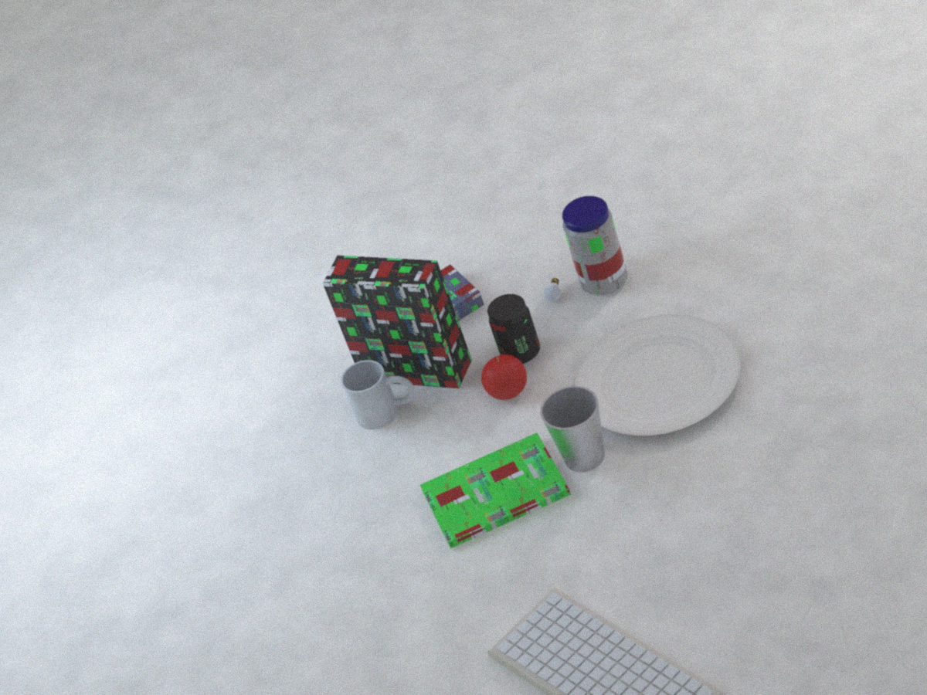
1. Give me the range from the camera to the plate at (660, 374). Use feet. No need to be exact. Format: JSON
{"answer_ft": 11}
2. Say the depth of the jar at (513, 327). Use feet. No need to be exact. Format: JSON
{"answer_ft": 11}
3. I'd like the distance from the camera to the mug at (373, 394). Use feet. No need to be exact. Format: JSON
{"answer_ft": 11}
4. For this image, determine the depth of the bulb at (552, 290). Use feet. No need to be exact. Format: JSON
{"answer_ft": 11}
5. How far apart are the spot at pixel (775, 350) and the mug at (373, 394) in real space, point to point (feet)? No need to be exact. Format: JSON
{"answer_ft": 2}
6. what depth is the spot at pixel (571, 242) at
Use feet. No need to be exact. Format: JSON
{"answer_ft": 11}
7. Out of the spot at pixel (341, 586) and the spot at pixel (62, 260), which one is the farther away? Format: JSON
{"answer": "spot at pixel (62, 260)"}
8. Estimate how far from the lens the spot at pixel (855, 86) is. Use feet. No need to be exact. Format: JSON
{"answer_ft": 12}
